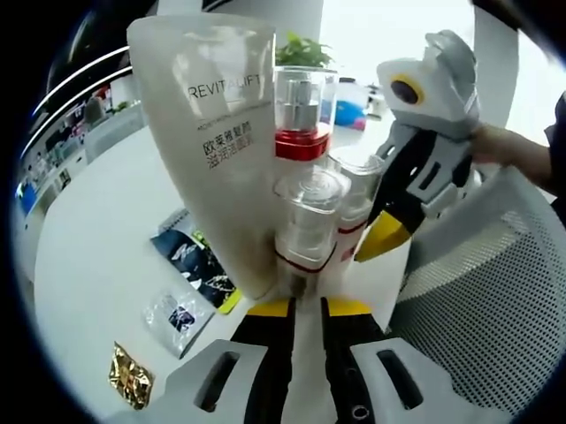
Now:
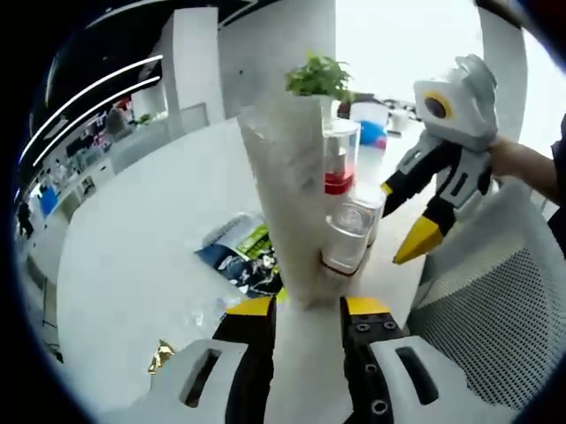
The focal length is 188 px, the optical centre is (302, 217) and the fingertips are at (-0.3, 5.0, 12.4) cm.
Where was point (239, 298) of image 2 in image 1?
[188, 294]
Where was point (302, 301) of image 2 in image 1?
[259, 299]
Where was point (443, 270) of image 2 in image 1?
[430, 261]
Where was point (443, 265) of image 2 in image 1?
[429, 255]
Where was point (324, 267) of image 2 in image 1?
[279, 258]
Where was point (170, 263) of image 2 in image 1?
[127, 254]
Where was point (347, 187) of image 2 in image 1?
[318, 152]
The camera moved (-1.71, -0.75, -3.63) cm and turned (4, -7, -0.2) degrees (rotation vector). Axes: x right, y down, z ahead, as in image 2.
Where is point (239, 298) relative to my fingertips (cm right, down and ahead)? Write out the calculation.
Same point in image 1: (188, 294)
Lens distortion: too large to triangulate
Depth: about 19.2 cm
Right of the camera: about -7.2 cm
Down from the camera: about 9.3 cm
From the fingertips = (right, down, depth) - fingertips = (-7.2, 9.3, 19.2) - (-0.3, 5.0, 12.4) = (-6.9, 4.3, 6.8) cm
Between the fingers? no
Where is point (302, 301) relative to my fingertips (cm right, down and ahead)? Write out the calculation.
Same point in image 1: (259, 299)
Lens distortion: too large to triangulate
Depth: about 16.2 cm
Right of the camera: about 0.1 cm
Down from the camera: about 7.8 cm
From the fingertips = (right, down, depth) - fingertips = (0.1, 7.8, 16.2) - (-0.3, 5.0, 12.4) = (0.4, 2.8, 3.8) cm
Between the fingers? no
